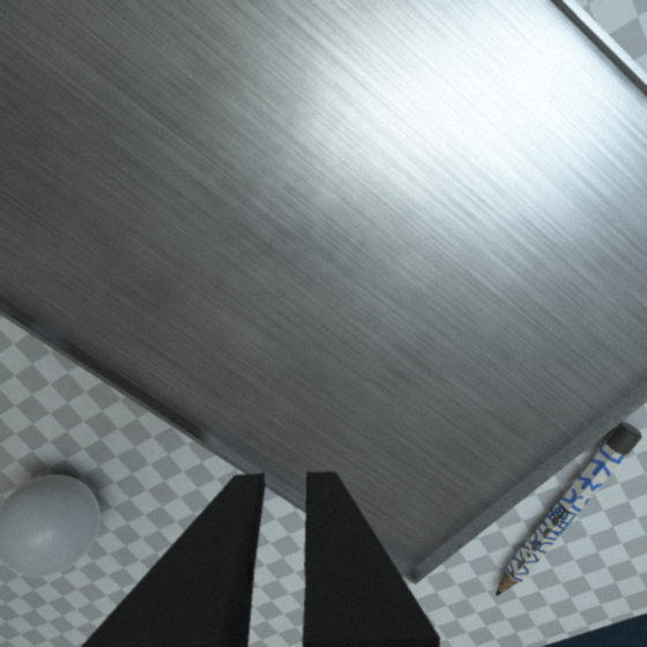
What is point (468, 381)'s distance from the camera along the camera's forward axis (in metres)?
0.228

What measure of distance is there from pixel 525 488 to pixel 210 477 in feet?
0.507

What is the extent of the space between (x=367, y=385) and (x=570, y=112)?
0.133m

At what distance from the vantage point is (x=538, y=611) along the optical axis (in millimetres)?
284

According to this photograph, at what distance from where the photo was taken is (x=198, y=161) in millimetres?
199

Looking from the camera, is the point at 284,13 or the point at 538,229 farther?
the point at 538,229

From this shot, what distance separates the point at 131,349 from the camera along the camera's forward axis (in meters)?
0.234

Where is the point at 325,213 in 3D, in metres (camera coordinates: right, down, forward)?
(0.001, -0.044, 0.204)

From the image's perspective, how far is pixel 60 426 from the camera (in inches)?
10.14

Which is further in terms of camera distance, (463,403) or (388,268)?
(463,403)

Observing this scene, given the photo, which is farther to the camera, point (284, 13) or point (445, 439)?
point (445, 439)

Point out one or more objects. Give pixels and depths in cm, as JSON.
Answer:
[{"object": "ball", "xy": [47, 525], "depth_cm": 23.3}, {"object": "pencil", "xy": [571, 503], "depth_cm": 24.3}, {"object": "tray", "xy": [337, 237], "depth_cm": 20.7}]

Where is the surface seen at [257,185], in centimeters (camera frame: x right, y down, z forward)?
(-2.6, -5.4, 20.1)

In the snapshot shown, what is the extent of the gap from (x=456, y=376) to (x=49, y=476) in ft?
0.665

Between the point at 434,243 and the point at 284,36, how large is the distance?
93 millimetres

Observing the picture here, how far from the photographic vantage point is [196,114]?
19.3 centimetres

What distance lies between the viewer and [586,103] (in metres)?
0.182

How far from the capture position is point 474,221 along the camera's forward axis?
0.201 m
